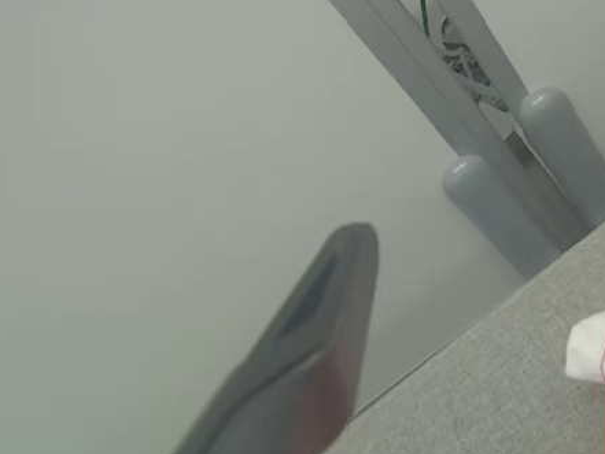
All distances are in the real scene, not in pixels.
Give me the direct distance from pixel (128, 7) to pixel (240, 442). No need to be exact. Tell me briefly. Roughly 13 inches.
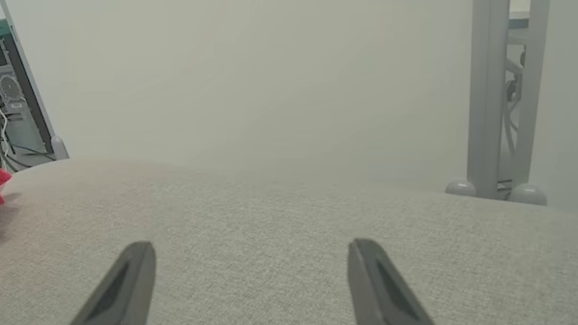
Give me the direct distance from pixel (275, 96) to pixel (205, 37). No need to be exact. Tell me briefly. Roughly 6 inches.
